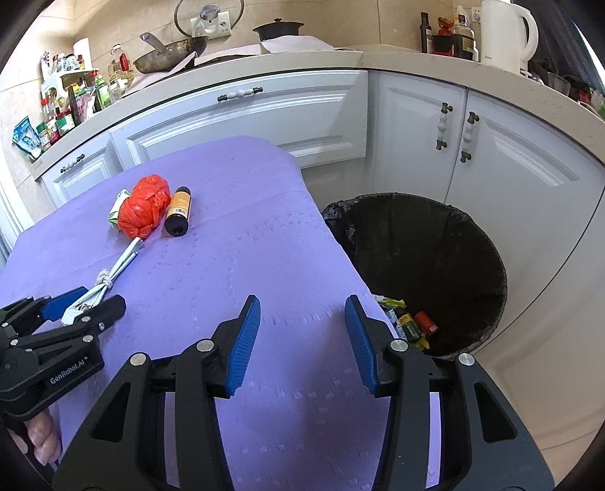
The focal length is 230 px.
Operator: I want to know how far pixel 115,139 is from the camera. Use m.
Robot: ~0.432 m.
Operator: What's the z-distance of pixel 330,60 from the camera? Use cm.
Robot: ~52.2 cm.
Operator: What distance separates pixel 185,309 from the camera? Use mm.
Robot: ~136 mm.
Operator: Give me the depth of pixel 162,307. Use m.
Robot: ~0.138 m.
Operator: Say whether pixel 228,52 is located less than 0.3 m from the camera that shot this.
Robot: No.
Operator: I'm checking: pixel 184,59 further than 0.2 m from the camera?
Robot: Yes.
